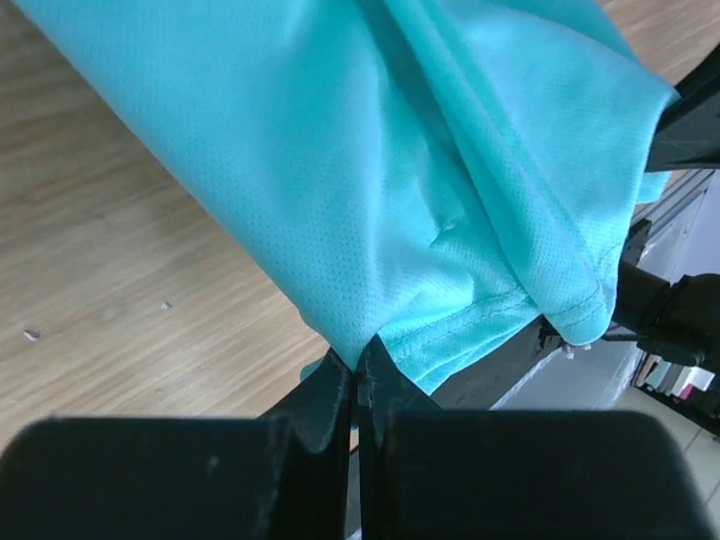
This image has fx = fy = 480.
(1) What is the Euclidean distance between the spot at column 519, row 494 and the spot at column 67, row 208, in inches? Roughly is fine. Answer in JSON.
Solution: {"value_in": 6}
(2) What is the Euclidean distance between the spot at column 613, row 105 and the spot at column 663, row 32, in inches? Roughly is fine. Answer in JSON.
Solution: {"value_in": 10}
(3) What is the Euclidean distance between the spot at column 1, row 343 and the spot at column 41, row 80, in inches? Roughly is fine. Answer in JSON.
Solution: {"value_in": 3}
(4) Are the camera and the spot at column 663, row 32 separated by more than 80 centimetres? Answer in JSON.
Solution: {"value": false}
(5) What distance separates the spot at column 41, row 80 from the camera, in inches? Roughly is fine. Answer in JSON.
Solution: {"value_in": 5}
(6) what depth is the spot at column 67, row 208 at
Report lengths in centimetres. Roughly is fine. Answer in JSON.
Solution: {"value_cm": 15}
